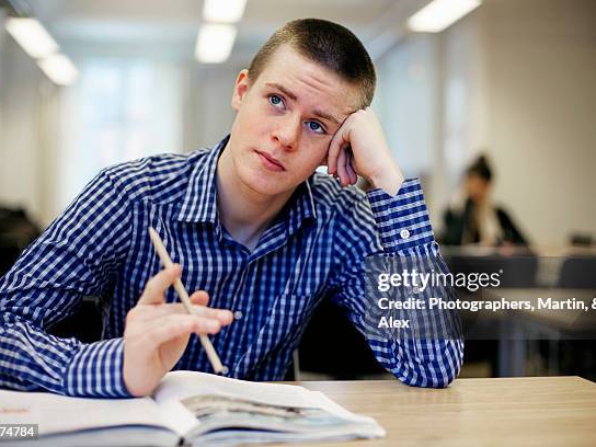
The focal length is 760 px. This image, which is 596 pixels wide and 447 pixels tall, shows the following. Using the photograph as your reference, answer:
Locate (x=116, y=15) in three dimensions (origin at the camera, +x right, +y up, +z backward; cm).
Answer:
(-178, 204, -745)

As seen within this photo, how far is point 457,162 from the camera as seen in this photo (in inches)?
270

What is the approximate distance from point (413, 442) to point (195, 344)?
58cm

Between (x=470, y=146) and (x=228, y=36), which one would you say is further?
(x=228, y=36)

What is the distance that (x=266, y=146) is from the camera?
3.93 feet

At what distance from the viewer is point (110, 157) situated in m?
8.49

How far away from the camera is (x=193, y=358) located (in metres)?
1.29

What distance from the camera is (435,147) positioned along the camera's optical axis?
7.27 metres

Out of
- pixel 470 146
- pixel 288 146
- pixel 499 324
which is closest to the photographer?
pixel 288 146

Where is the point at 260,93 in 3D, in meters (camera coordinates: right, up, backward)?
(-0.06, 0.21, -1.24)

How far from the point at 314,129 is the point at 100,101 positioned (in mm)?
7642

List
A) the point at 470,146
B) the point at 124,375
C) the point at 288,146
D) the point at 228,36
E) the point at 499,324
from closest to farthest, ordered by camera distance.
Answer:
1. the point at 124,375
2. the point at 288,146
3. the point at 499,324
4. the point at 470,146
5. the point at 228,36

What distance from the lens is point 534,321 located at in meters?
2.34

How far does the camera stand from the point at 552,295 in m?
2.36

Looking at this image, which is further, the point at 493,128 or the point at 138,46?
the point at 138,46

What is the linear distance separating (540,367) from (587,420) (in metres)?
2.36

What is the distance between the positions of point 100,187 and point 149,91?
7.59m

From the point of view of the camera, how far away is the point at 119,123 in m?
8.47

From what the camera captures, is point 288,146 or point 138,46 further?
point 138,46

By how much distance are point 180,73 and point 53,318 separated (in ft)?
25.6

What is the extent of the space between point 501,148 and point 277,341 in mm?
5798

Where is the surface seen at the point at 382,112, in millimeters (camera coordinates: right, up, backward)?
(956, 1252, -8508)

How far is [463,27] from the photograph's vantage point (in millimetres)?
6804
